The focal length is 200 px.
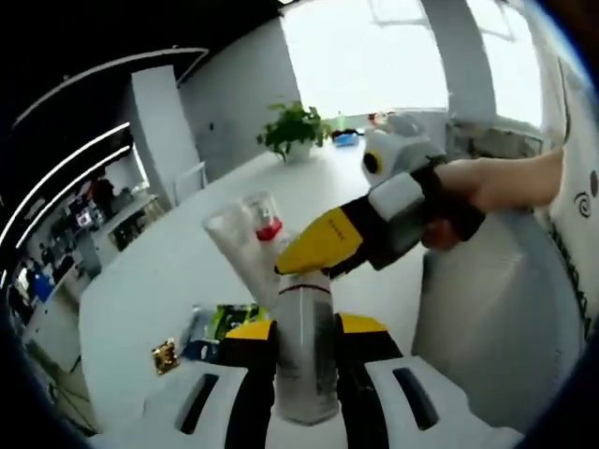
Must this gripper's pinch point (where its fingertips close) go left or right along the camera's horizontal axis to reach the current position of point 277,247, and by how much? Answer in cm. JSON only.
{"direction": "left", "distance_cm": 3.0}

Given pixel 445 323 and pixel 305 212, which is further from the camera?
pixel 305 212

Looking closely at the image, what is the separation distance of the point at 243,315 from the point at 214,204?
638 mm

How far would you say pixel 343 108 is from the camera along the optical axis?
204.8 cm

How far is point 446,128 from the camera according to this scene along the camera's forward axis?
1.510 metres

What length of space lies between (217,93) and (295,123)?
8.680 feet

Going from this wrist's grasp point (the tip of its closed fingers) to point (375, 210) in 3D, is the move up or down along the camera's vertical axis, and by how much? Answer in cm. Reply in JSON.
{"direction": "up", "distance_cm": 5.8}

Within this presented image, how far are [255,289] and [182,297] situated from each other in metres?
0.255

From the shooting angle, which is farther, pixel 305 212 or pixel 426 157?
pixel 305 212

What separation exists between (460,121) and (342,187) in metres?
1.818

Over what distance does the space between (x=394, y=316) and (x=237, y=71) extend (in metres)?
3.276

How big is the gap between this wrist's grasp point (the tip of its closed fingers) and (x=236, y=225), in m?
0.118

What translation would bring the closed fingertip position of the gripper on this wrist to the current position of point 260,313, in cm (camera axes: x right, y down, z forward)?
(-6.7, 9.3, 16.5)

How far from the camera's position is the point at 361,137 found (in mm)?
1287

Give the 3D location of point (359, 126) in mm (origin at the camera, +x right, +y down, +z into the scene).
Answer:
(645, -1120, 2034)

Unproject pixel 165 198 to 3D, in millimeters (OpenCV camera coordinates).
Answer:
(-2024, -365, 2368)

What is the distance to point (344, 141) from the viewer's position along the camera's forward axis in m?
1.139

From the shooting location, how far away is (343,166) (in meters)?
0.796

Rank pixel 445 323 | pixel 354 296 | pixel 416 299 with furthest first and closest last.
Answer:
pixel 354 296 > pixel 416 299 > pixel 445 323

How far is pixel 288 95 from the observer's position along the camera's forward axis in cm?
219.7

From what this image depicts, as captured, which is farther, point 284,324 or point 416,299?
point 416,299

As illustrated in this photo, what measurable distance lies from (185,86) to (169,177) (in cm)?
197.2

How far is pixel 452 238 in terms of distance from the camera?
0.124m

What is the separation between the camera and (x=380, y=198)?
0.111 m

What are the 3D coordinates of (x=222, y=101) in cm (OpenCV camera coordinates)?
(-131.0, -196.2, 254.8)

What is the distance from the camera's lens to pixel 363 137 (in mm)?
1258

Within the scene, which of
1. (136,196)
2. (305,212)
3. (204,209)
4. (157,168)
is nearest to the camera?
(305,212)
